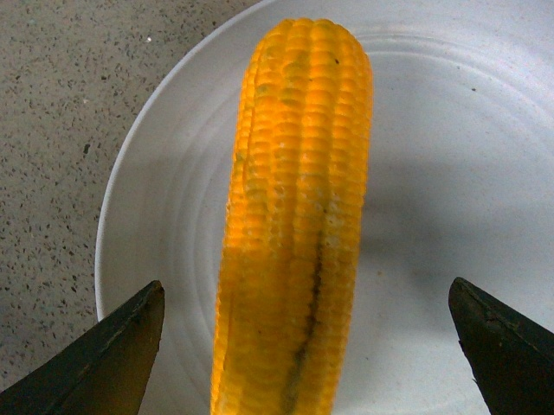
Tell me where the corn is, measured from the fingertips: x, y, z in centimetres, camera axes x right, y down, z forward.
(-0.1, -1.9, 0.1)
